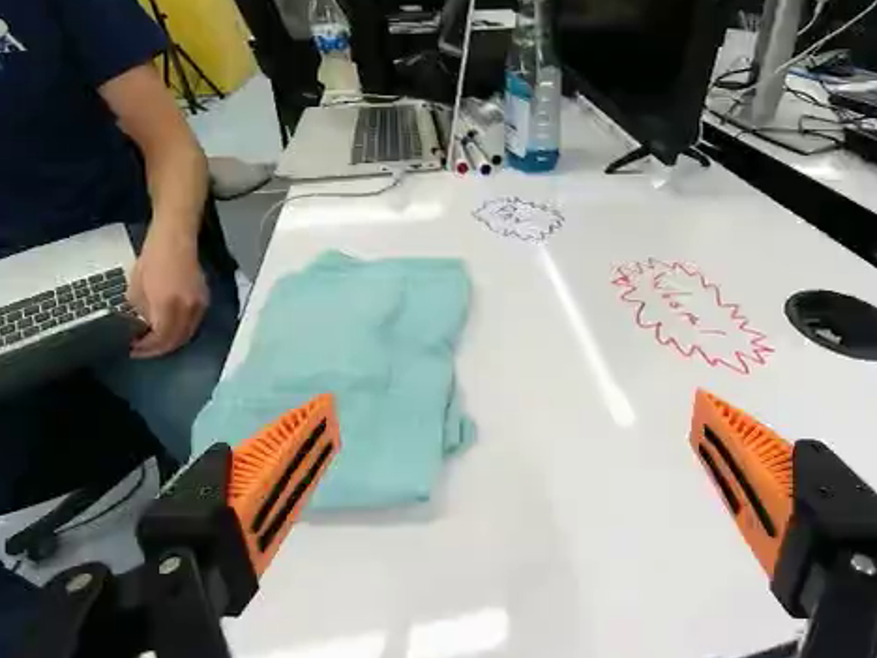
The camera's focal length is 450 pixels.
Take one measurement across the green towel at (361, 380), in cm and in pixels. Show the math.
Real size ≈ 15.7 cm
Endpoints: (225, 380), (454, 380)
Size in pixels = 454 - 225 = 229 px
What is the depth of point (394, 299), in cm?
37.8
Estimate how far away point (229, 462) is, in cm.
12.3
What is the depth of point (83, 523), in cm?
102.0
